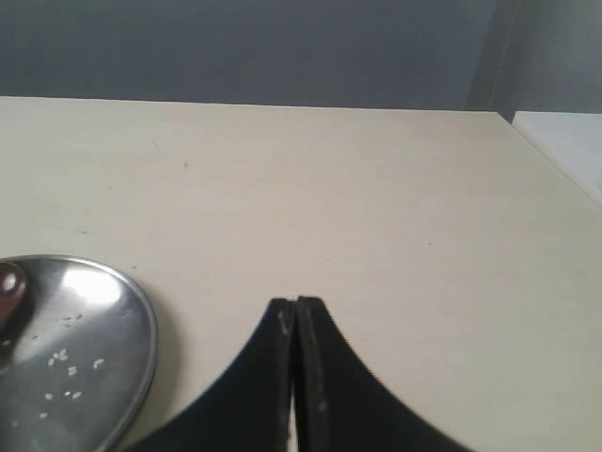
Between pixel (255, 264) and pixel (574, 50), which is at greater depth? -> Looks like pixel (574, 50).
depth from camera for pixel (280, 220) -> It's roughly 44.3 cm from the lens.
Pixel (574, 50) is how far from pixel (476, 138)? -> Estimated: 44.5 cm.
